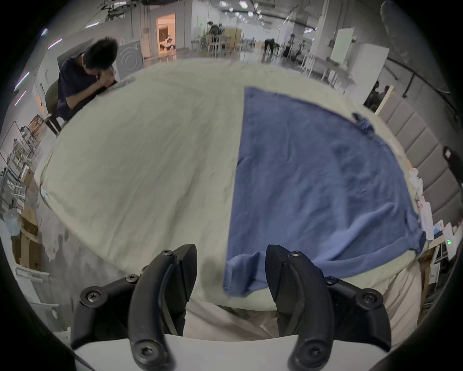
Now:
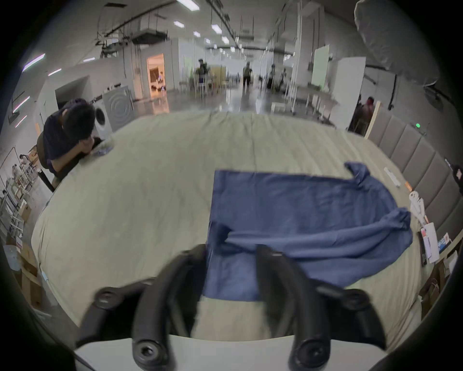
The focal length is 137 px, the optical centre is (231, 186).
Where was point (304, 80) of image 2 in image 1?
[323, 54]
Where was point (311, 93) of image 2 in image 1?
[329, 68]
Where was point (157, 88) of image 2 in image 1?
[165, 47]
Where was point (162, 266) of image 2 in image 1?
[198, 131]
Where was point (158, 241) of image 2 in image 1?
[195, 116]
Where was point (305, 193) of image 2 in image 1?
[319, 115]
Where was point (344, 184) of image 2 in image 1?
[351, 123]
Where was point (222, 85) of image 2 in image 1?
[236, 47]
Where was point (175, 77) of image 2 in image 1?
[186, 36]
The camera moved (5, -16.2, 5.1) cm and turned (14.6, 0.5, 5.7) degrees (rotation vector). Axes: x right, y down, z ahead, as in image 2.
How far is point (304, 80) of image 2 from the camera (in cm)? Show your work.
Same point in image 1: (323, 54)
Lens distortion: too large to triangulate
Depth ≈ 376.0 cm
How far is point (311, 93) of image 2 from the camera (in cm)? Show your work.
Same point in image 1: (329, 68)
Lens distortion: too large to triangulate
Depth ≈ 233.9 cm
